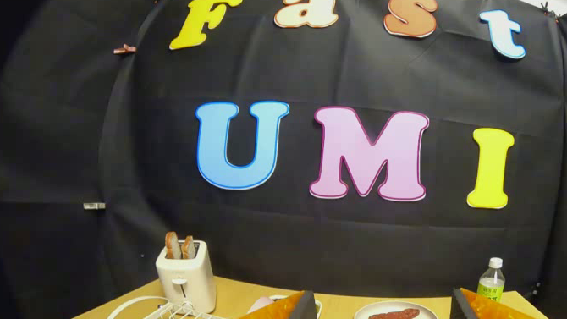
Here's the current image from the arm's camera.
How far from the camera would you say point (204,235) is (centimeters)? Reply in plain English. Around 86.2 centimetres.
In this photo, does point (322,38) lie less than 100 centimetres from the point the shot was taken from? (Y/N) Y.
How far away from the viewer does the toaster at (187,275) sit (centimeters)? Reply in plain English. I'd say 55.8 centimetres.
